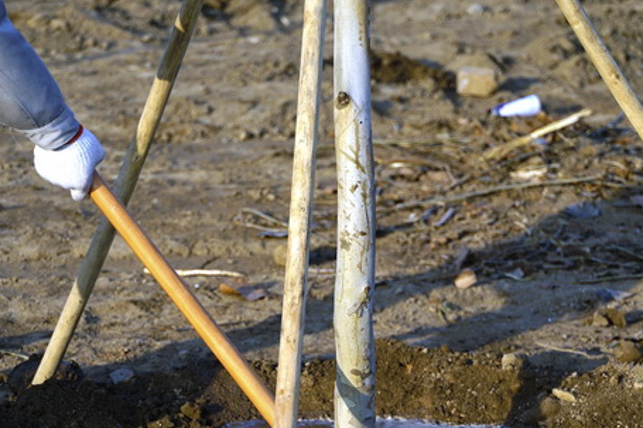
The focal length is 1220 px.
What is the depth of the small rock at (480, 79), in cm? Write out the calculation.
Opposite edges: (455, 81), (500, 81)
Actual size: about 28.6 cm
Size in the image = 500 - 455 = 45 px
Depth = focal length * actual size / size in the image = 1220 * 28.6 / 45 = 775.4 cm
